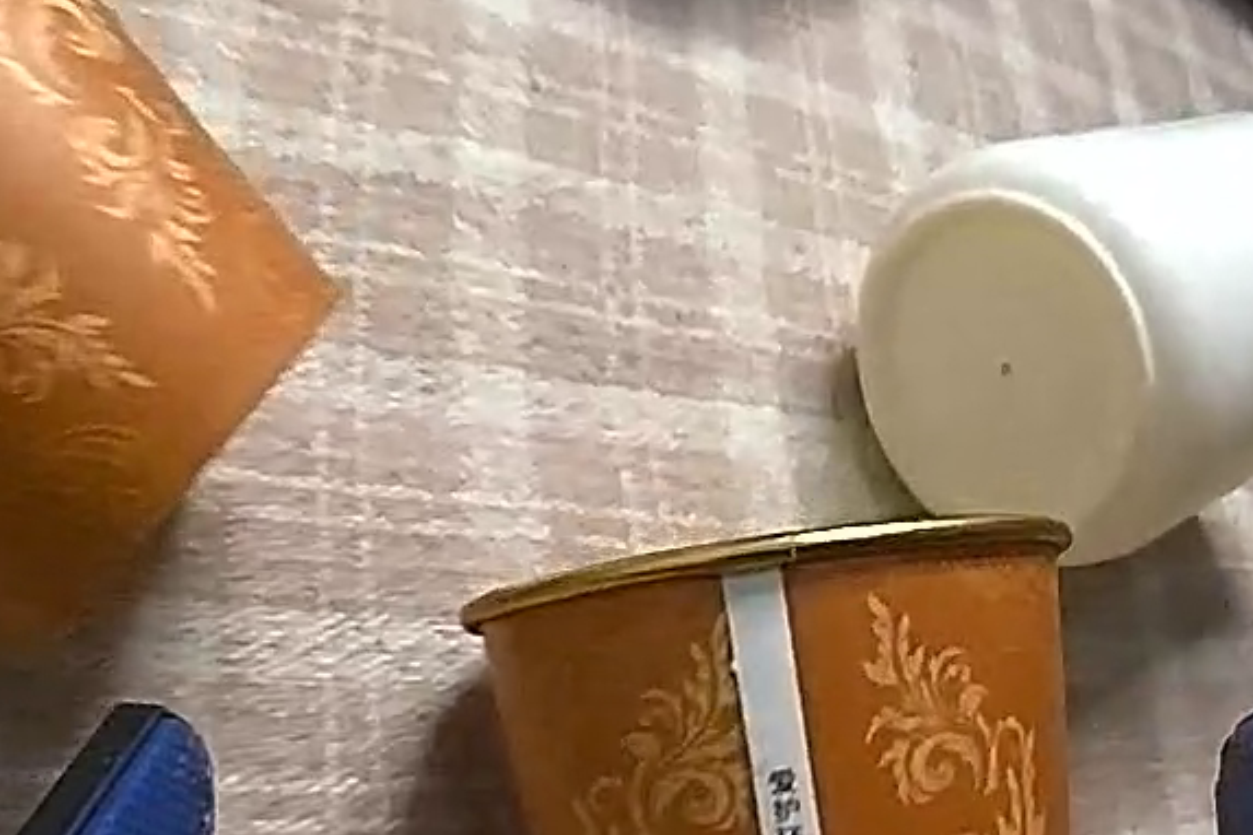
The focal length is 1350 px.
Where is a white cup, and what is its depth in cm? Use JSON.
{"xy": [1101, 335], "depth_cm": 19.6}
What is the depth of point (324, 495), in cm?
17.0
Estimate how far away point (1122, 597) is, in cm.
25.8
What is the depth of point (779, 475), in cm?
22.0
